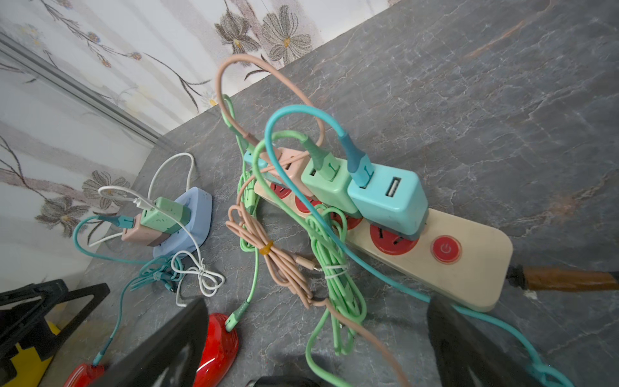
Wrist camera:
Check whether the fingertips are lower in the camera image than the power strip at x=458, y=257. yes
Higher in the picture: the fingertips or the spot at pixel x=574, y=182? the spot at pixel x=574, y=182
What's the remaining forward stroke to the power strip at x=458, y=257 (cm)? 4 cm
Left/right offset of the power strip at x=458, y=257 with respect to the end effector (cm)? right 9 cm
